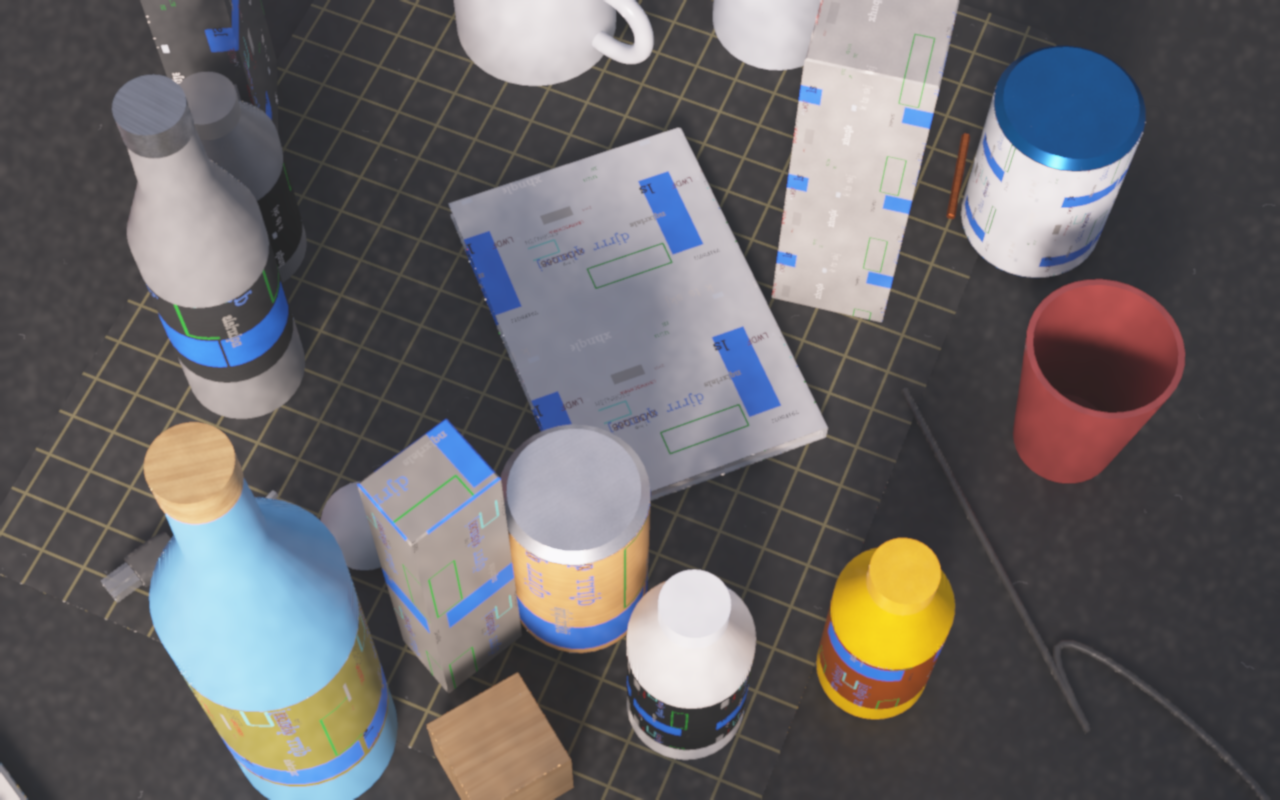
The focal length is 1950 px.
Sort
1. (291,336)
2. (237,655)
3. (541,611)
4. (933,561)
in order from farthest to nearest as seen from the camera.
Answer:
(291,336) → (541,611) → (933,561) → (237,655)

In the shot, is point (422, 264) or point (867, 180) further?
point (422, 264)

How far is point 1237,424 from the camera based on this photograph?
1.00 meters

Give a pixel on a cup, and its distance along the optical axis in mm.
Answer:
(1095, 370), 976 mm

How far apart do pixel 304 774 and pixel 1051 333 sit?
40.8 cm

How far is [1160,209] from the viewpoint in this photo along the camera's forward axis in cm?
105.4

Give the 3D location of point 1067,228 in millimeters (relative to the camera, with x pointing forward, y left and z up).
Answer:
(984, -215, 86)

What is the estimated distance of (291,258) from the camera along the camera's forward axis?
101.8cm

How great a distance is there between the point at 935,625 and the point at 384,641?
26.8 cm

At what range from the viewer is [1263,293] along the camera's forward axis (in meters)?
1.03

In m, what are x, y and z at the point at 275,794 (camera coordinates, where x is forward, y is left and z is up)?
(0.887, 0.166, -0.179)

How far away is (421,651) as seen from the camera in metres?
0.91

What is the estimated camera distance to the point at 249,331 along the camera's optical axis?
921 millimetres

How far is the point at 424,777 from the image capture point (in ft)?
2.99

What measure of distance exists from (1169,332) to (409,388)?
37.7 cm

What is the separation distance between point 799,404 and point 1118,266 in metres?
0.20

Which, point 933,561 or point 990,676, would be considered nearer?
point 933,561

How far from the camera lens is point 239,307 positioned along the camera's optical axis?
900 mm
